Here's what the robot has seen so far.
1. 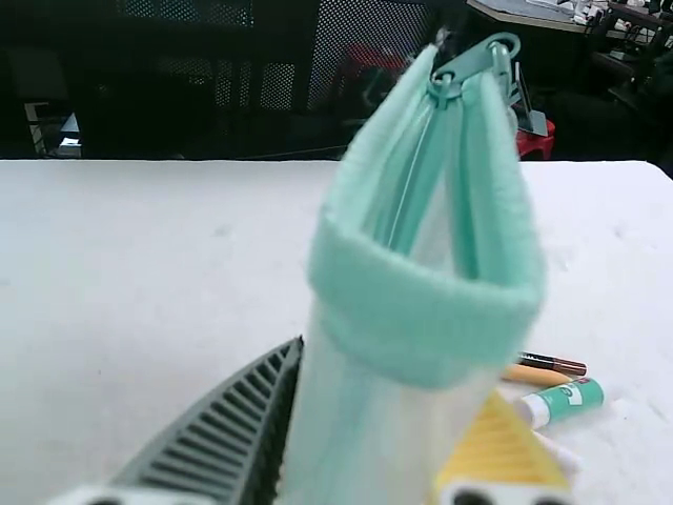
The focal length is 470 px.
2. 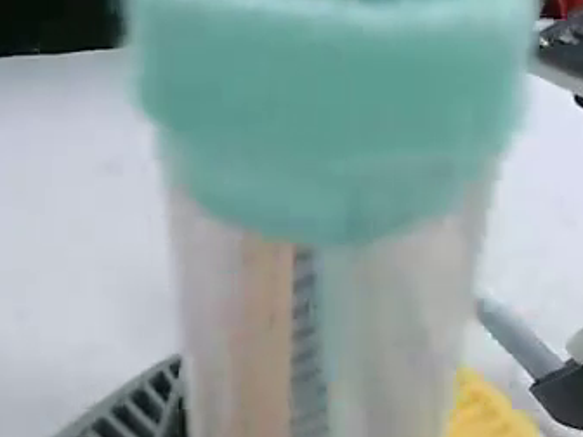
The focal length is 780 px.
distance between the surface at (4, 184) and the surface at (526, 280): 0.259 metres
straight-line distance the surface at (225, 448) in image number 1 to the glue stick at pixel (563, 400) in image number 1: 0.289 metres
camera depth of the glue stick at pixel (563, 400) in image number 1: 0.315 metres
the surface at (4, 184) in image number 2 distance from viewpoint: 0.392 metres
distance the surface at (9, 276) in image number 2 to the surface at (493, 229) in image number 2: 0.231 metres
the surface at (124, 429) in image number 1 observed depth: 0.268 metres
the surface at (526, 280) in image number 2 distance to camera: 0.365 metres
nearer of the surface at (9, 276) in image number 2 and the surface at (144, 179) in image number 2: the surface at (9, 276) in image number 2
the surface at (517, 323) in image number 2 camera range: 0.306 metres
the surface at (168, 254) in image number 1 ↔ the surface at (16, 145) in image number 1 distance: 1.450 metres
